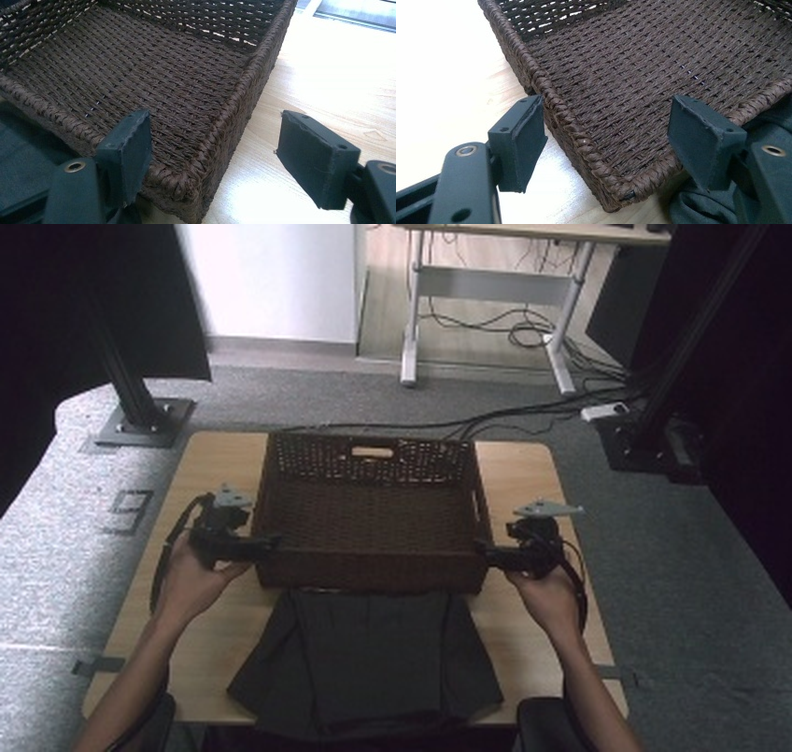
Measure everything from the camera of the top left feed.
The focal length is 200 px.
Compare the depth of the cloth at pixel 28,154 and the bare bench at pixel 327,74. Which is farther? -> The bare bench, it's more distant.
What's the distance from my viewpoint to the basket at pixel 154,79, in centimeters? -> Roughly 29.0 centimeters from the viewpoint.
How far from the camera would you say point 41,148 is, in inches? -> It's about 8.2 inches away.
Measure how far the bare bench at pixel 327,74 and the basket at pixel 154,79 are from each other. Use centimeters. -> That's roughly 24.2 centimeters.
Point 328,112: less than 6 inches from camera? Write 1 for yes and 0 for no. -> 0
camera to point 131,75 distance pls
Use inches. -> Close to 11.7 inches.
